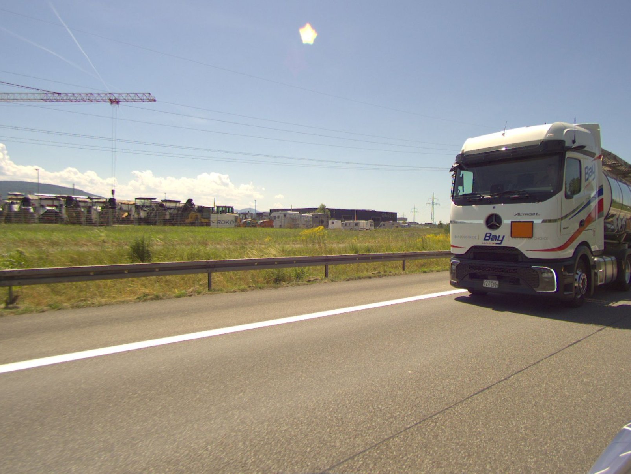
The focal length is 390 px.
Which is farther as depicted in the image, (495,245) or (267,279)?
(267,279)

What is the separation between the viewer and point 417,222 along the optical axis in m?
78.3

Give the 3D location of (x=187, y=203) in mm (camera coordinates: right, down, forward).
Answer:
(-16489, -4143, 50767)

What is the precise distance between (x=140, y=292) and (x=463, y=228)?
8457 millimetres

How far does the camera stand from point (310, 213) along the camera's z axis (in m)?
68.5

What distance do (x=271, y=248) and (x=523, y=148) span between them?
10145mm

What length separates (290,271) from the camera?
44.7 feet

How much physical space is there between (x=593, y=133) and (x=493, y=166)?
2325 mm

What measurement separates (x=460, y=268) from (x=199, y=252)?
8.95 m

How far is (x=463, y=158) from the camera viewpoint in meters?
9.11

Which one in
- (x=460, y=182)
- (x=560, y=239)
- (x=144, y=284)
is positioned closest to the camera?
(x=560, y=239)

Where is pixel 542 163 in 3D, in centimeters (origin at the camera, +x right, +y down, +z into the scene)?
(546, -169, 930)

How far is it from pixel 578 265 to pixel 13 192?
5630 centimetres

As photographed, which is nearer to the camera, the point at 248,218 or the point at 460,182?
the point at 460,182

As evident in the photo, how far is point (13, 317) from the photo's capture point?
677 cm

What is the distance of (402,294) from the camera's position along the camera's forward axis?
9.19 meters

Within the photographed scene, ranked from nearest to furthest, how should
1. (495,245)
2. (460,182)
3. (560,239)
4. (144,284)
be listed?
(560,239)
(495,245)
(460,182)
(144,284)

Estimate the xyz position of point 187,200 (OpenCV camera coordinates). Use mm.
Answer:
(-16680, -4521, 51273)

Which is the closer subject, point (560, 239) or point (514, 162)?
point (560, 239)

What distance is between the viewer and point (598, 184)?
8.36m

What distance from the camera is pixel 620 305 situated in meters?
7.99

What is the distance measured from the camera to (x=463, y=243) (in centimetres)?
896

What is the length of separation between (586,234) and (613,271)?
2.61m
